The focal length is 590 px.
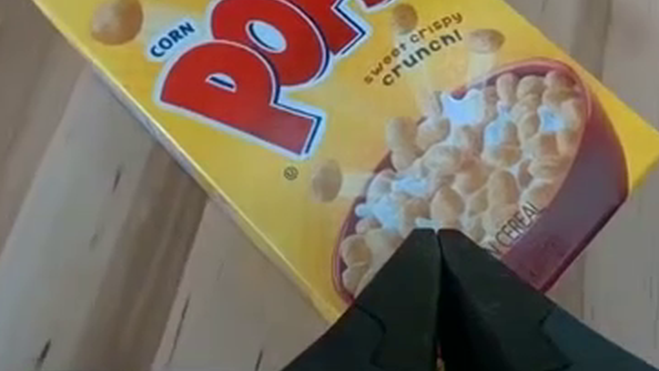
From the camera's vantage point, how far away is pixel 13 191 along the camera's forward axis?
148mm

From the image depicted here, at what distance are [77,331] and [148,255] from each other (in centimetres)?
2.2

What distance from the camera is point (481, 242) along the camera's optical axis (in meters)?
0.104

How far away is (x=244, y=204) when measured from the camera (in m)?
0.111

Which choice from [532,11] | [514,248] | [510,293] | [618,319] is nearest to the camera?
[510,293]

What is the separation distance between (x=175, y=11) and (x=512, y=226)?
0.080 m

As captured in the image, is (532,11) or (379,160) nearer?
(379,160)

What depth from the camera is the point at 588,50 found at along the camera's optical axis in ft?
0.507

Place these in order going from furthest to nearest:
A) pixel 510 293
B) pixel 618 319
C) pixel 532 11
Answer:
pixel 532 11
pixel 618 319
pixel 510 293

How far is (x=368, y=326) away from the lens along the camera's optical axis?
0.069 m

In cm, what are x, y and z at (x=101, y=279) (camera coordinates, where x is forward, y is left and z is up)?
(14.3, 5.2, -2.1)

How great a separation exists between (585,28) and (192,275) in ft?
0.402

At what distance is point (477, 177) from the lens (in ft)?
0.355

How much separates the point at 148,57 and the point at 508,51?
0.239 feet

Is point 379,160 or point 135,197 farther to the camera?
point 135,197

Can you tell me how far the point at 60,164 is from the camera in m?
0.150

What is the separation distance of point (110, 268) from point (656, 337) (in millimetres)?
130

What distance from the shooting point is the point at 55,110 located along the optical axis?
0.153 meters

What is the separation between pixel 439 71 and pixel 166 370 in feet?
0.292

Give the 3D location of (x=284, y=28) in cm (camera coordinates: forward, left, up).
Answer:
(12.1, 0.9, 3.2)

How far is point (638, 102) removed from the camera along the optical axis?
15.0cm

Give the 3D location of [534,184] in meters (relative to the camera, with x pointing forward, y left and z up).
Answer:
(0.107, -0.038, 0.000)

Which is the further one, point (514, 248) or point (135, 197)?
point (135, 197)
